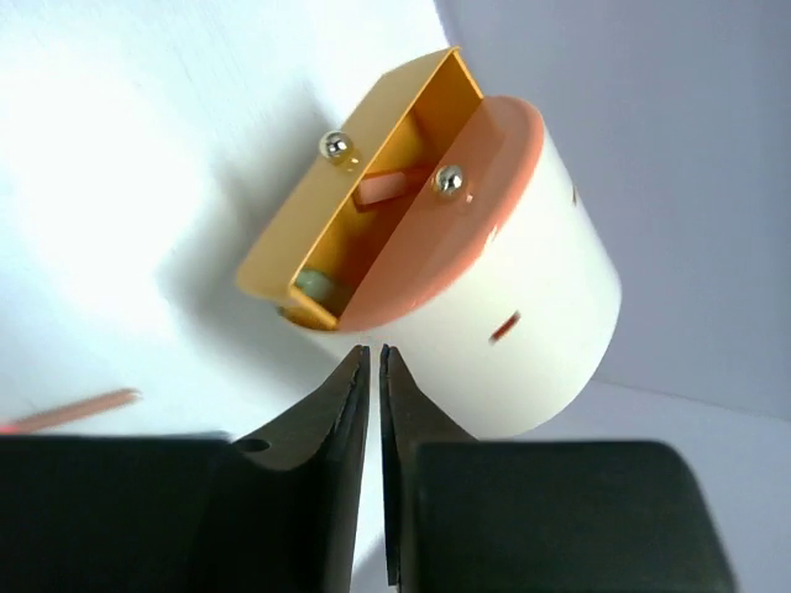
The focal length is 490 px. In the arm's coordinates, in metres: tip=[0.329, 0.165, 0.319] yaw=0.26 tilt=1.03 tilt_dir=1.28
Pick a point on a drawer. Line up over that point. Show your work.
Drawer: at (357, 209)
Where the gripper would land: (137, 303)
Gap right in the image ≈ 0.139 m
Gap up in the image ≈ 0.076 m
Image right, in the arm's axes = (cos(yaw), sin(yaw)) = (cos(0.26), sin(0.26)) = (0.966, 0.257)
Image up, in the arm's axes = (-sin(yaw), cos(yaw)) = (-0.257, 0.966)
Move = gap right × image right + gap up × image up = 0.139 × (0.966, 0.257) + 0.076 × (-0.257, 0.966) = (0.115, 0.109) m
New position = tip + move = (0.329, 0.165) + (0.115, 0.109) = (0.444, 0.274) m
Length of the move = √(0.115² + 0.109²) = 0.158 m
Already lined up (within 0.02 m)? 0.158 ≥ 0.02, so no
